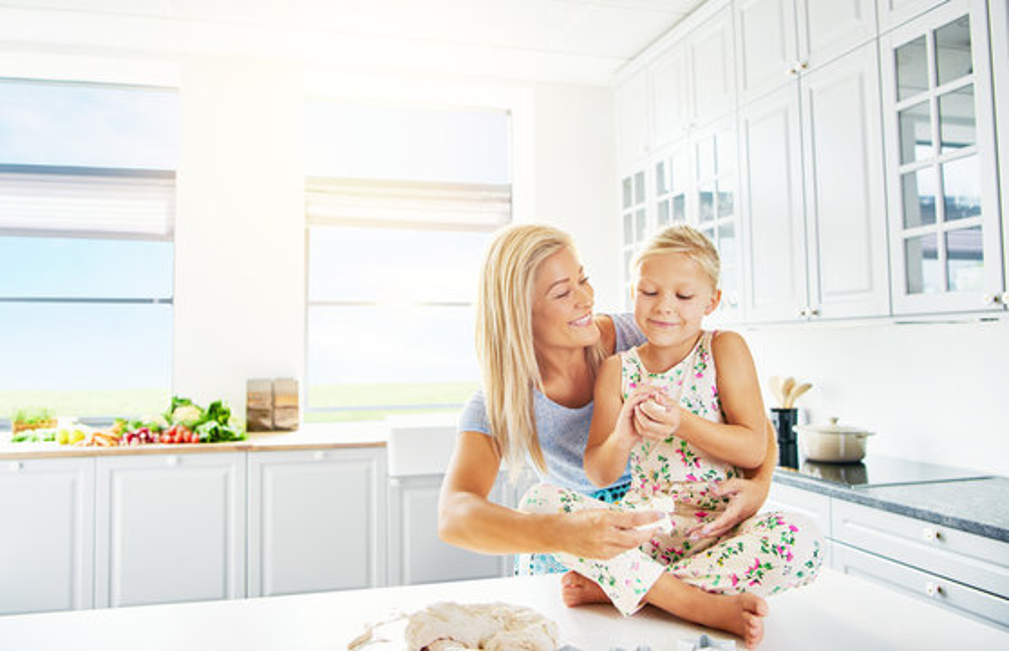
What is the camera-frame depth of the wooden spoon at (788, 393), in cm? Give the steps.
Edge pixels: (789, 376), (788, 407)
Real size parallel to the image plane ≈ 12.9 cm
Apparent size = sqrt((789 - 788)^2 + (407 - 376)^2) = 31 px
Focal length ≈ 710 px
Depth = focal length * real size / apparent size = 710 * 12.9 / 31 = 295.5 cm
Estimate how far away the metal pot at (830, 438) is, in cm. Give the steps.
Edge pixels: (797, 433), (873, 433)
Real size parallel to the image plane ≈ 26.8 cm
Apparent size = 873 - 797 = 76 px
Depth = focal length * real size / apparent size = 710 * 26.8 / 76 = 250.4 cm
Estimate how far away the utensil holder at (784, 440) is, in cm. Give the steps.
Edge pixels: (784, 407), (784, 467)
Real size parallel to the image plane ≈ 23.1 cm
Apparent size = 467 - 407 = 60 px
Depth = focal length * real size / apparent size = 710 * 23.1 / 60 = 273.4 cm
